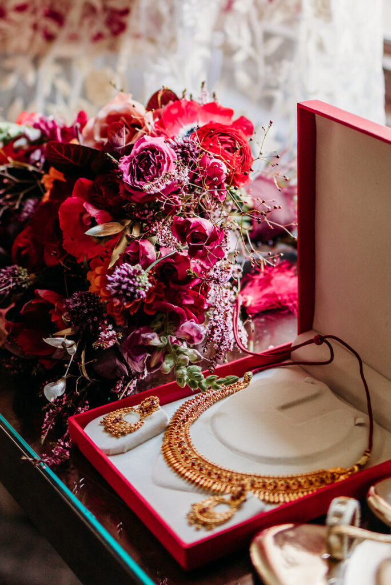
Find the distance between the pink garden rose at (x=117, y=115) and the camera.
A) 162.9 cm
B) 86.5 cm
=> B) 86.5 cm
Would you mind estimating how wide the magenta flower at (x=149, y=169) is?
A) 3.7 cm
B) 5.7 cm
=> B) 5.7 cm
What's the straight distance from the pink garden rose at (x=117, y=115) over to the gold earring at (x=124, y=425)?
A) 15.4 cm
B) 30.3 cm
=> B) 30.3 cm
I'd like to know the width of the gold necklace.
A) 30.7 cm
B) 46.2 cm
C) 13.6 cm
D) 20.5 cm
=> C) 13.6 cm
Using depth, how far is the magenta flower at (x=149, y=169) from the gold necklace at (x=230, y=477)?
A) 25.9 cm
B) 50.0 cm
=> A) 25.9 cm
